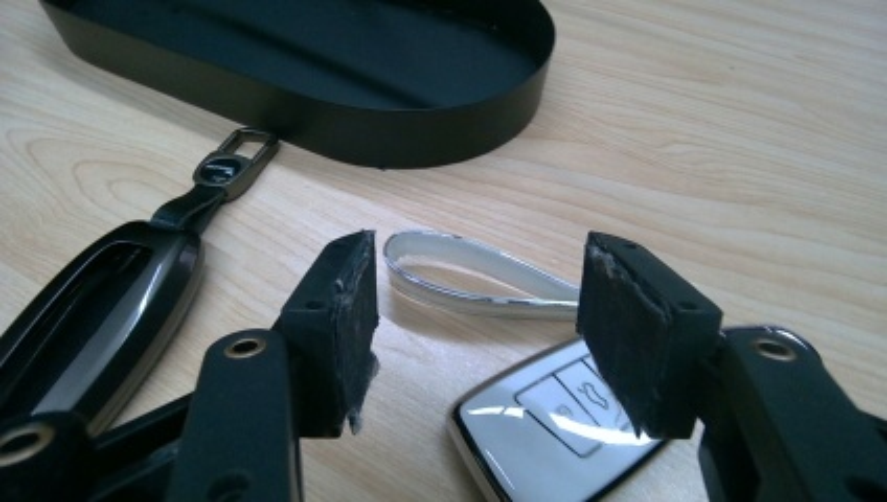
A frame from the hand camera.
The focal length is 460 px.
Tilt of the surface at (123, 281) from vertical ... 86°
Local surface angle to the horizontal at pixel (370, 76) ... 0°
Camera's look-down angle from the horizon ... 51°
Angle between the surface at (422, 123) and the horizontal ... 87°
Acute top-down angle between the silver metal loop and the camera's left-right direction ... 13°
